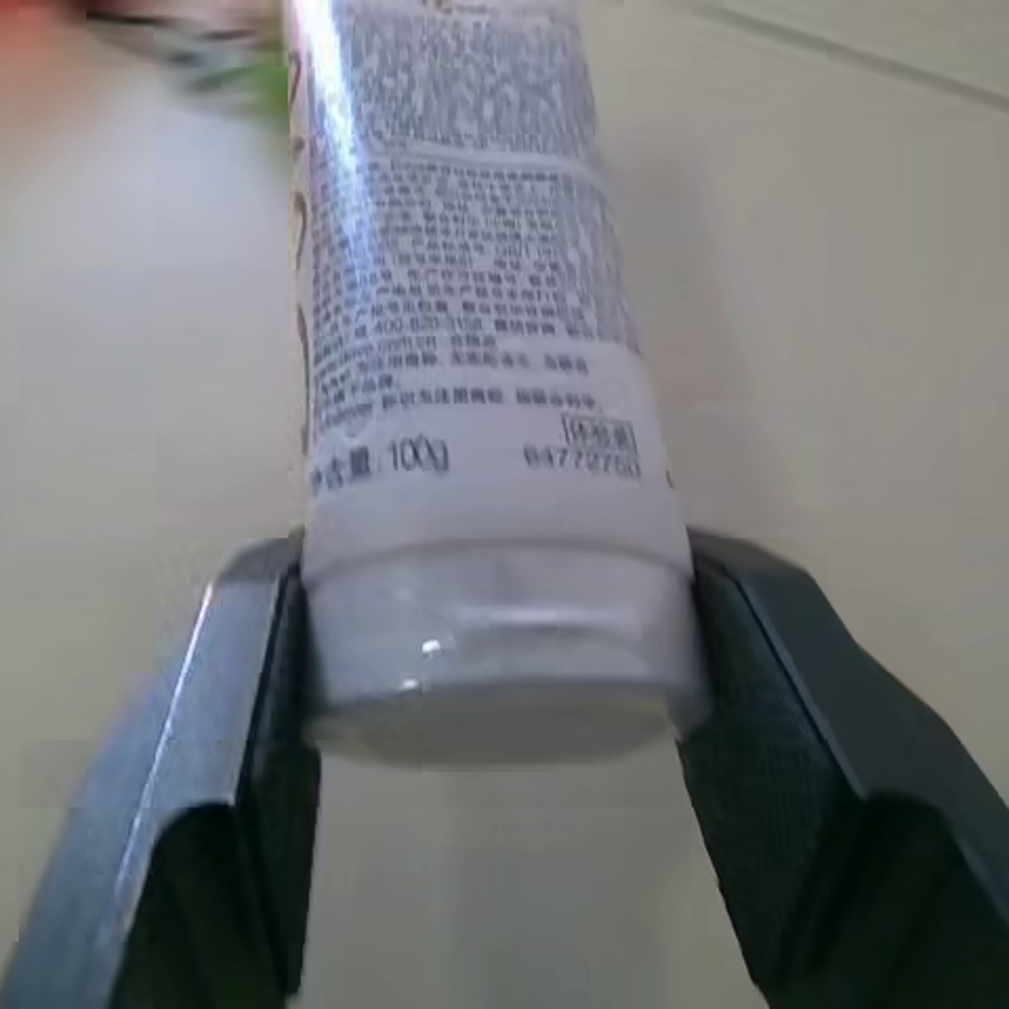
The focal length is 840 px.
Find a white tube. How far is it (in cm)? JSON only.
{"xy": [499, 572], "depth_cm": 7.2}
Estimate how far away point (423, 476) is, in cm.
7.7
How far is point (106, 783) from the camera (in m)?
0.061
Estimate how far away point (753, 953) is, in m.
0.072
